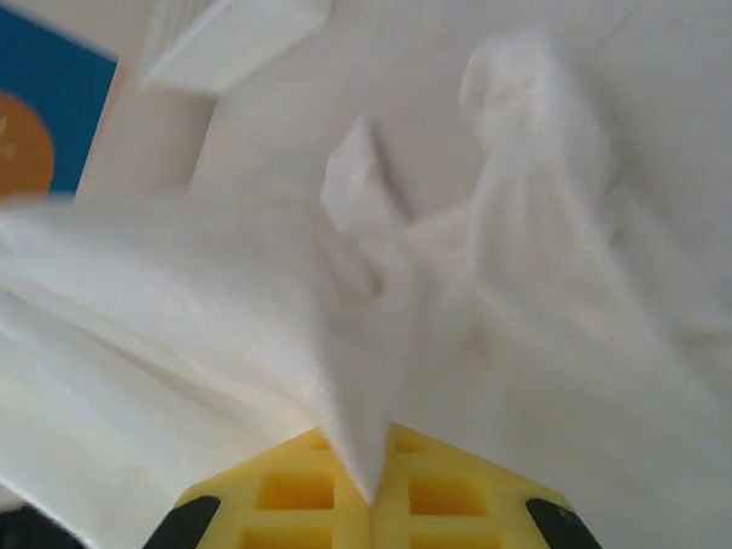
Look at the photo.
camera range to point x=384, y=257: 31.2 cm.
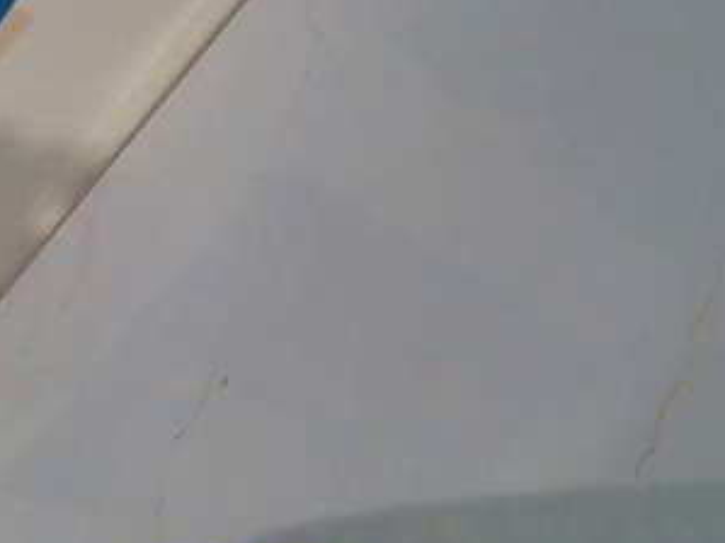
camera range to point x=241, y=8: 63.0 cm.
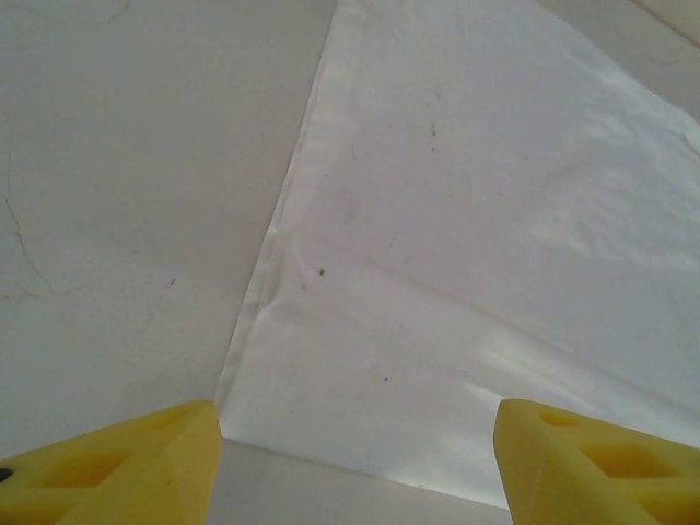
camera range to point x=436, y=356: 24.3 cm.
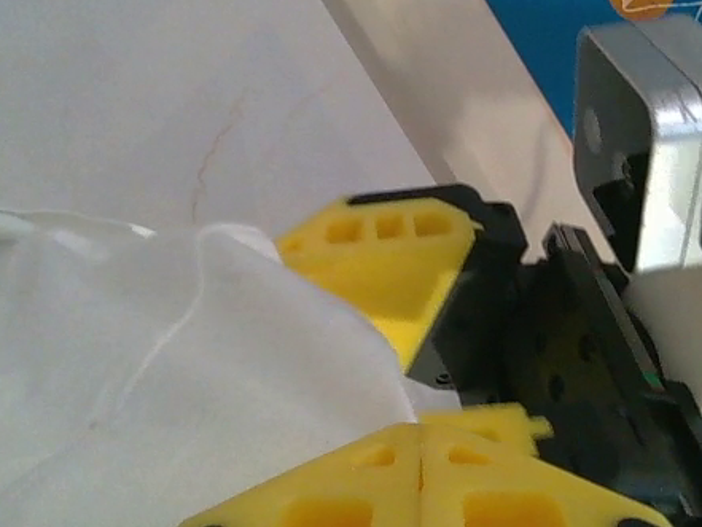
camera range to point x=360, y=132: 59.8 cm.
